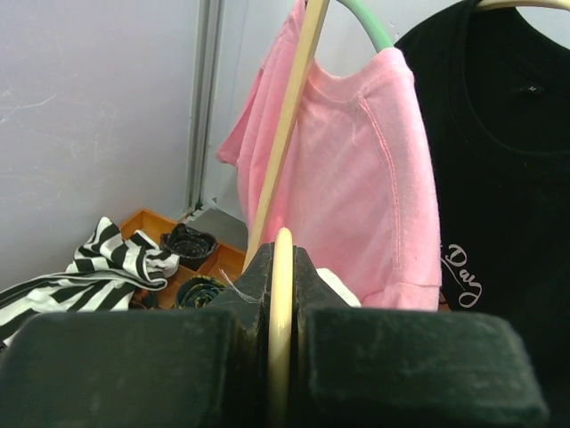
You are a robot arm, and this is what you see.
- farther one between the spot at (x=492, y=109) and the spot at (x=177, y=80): The spot at (x=177, y=80)
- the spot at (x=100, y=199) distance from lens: 55.7 cm
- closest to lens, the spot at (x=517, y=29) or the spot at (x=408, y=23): The spot at (x=517, y=29)
